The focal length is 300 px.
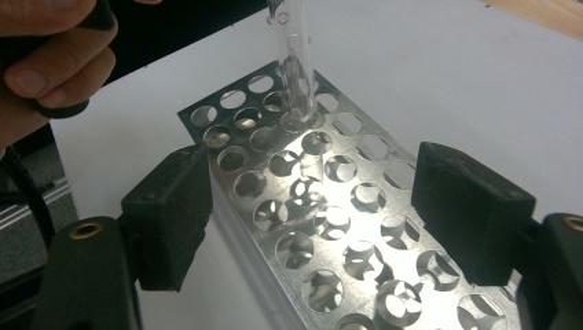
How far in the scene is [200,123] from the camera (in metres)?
0.204

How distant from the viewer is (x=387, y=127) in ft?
0.893

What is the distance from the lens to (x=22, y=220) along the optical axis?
1.127 m

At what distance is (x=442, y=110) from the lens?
275mm

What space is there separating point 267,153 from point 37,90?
0.118 meters

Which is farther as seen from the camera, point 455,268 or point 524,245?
point 455,268

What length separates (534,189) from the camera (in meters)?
0.222

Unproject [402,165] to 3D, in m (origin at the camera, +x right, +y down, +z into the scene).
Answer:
(0.061, 0.001, 0.165)

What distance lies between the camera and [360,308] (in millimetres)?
128

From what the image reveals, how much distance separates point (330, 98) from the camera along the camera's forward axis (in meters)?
0.200

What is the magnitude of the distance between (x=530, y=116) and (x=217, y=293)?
0.296 m

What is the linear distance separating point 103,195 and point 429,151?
11.03 inches

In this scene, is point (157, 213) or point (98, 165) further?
point (98, 165)

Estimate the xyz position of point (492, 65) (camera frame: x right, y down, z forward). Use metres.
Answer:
(0.203, -0.100, 0.298)

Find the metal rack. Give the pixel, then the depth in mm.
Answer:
(330,206), 157 mm

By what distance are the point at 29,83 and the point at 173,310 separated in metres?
0.161

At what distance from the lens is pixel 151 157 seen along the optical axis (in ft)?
0.944

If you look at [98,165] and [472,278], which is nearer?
[472,278]
